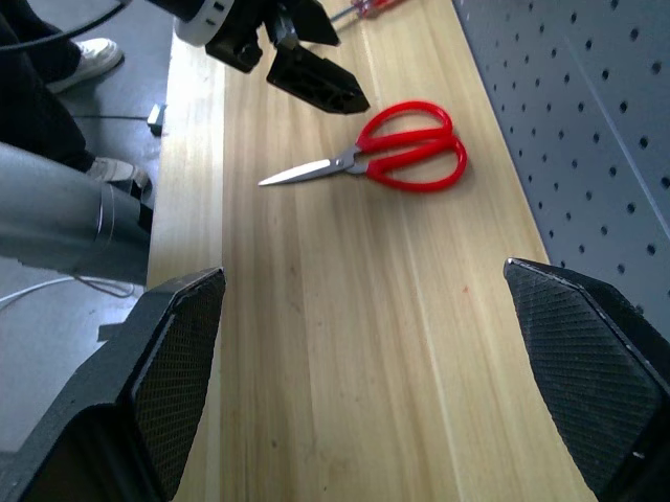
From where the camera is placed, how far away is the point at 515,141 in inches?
12.97

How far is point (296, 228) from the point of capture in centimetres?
30.8

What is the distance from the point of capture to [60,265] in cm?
39.5

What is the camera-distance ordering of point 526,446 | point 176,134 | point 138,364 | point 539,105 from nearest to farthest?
point 138,364 → point 526,446 → point 539,105 → point 176,134

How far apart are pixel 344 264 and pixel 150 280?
0.14m

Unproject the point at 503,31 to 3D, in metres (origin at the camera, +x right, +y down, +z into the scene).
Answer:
(0.143, -0.181, 0.339)

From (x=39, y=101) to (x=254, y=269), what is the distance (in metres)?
0.89

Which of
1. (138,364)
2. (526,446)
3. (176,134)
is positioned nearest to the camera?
(138,364)

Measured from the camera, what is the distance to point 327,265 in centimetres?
29.5

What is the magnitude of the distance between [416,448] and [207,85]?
0.34 meters

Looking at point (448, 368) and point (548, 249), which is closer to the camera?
point (448, 368)

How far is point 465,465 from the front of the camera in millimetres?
236

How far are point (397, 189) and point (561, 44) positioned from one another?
14.2 cm

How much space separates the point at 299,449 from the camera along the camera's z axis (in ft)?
0.80

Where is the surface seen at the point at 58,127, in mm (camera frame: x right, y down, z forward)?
(-636, -287, 950)

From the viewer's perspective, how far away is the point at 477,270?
11.51 inches

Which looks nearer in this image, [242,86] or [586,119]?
[586,119]

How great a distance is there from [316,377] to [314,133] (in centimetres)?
19.8

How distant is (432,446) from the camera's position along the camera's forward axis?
0.791 ft

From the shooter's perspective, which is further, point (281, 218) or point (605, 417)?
point (281, 218)

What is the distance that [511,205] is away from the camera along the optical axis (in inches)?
12.41

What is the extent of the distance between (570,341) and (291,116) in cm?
31.7

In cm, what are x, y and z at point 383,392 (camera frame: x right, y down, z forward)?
(3.3, 8.9, 25.6)
